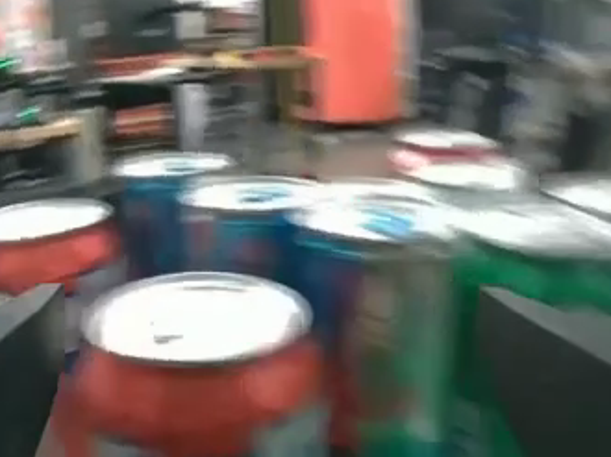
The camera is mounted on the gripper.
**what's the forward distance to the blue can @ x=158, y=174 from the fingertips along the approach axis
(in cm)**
16.2 cm

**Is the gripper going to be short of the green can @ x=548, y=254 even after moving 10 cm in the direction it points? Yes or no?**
no

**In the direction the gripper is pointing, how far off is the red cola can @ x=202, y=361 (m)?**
0.037 m

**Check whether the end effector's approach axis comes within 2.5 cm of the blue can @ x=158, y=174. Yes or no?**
no

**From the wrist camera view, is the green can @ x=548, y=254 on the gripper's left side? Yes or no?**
no

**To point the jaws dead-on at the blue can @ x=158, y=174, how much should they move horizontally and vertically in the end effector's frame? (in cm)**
left 3.8 cm, then down 2.3 cm

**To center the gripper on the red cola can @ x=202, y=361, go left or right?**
left

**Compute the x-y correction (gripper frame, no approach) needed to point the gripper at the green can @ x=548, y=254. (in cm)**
right 9.3 cm, then down 2.3 cm

